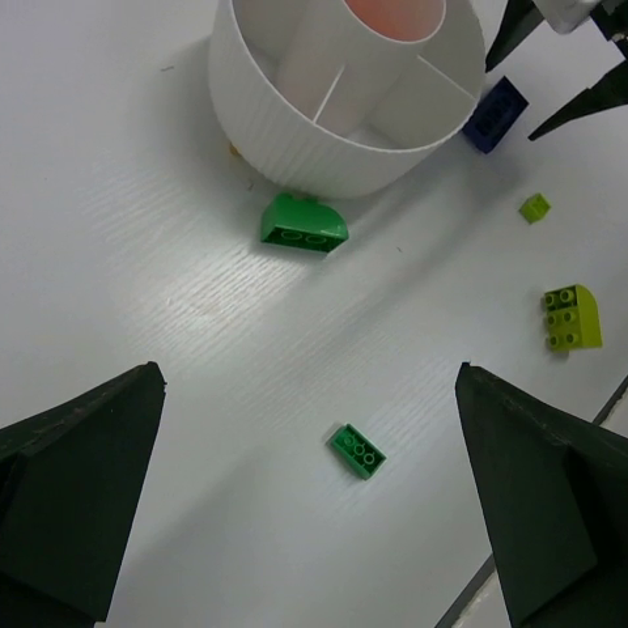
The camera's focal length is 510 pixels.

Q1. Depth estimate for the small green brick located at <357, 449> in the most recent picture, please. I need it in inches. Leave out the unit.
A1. 12.4

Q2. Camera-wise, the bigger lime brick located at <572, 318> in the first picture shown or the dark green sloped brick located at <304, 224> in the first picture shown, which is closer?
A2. dark green sloped brick

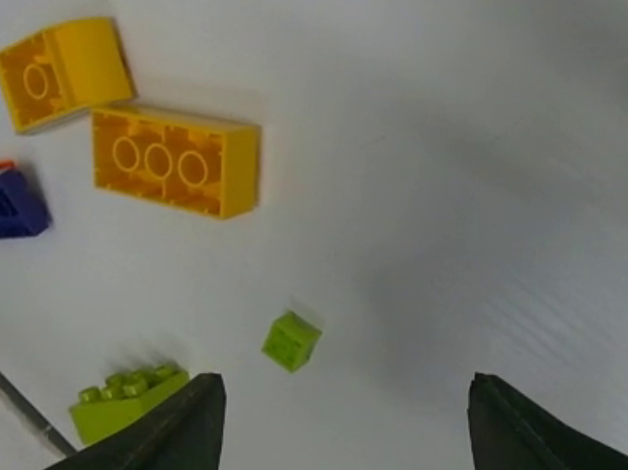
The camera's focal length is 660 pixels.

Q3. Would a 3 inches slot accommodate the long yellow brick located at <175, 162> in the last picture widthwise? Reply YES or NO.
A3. YES

